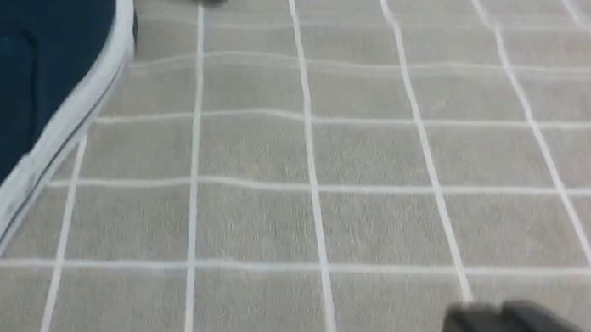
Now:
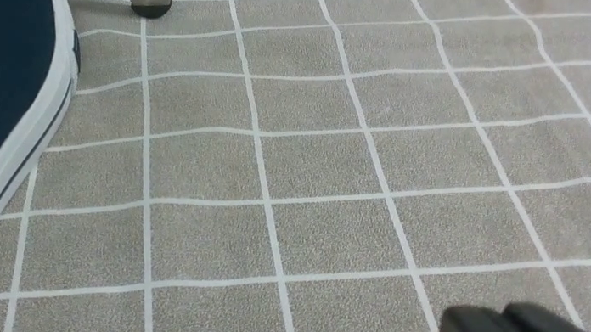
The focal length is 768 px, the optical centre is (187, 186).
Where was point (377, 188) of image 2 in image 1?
[427, 181]
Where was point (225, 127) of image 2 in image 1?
[277, 110]
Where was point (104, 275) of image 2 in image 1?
[148, 251]
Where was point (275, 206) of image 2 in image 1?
[322, 193]
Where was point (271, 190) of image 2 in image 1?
[319, 177]
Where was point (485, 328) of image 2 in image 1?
on the gripper
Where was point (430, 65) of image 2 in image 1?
[489, 62]
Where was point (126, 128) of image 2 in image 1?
[177, 104]
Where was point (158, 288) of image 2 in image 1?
[201, 267]
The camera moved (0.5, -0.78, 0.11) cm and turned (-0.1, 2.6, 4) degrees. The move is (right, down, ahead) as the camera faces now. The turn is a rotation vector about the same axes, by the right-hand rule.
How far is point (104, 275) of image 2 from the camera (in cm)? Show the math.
Same point in image 1: (148, 251)
Lens distortion: small
With the camera's turn undone = (148, 251) rotated by (0.1, -2.6, -4) degrees = (118, 254)
Parallax in y = 254 − 275 = -21 px
Pixels from centre = 254 − 186 = 68 px
Depth = (focal length × move down − pixels from centre × move ahead) / parallax = (768 × (-0.78) − 68 × 0.11) / (-21) = (-599.04 − 7.48) / (-21) = -606.52 / (-21) = 28.9 cm
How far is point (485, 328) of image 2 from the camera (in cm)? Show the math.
Same point in image 1: it moves with the camera, so can't triangulate
Estimated depth ≈ 10.1 cm
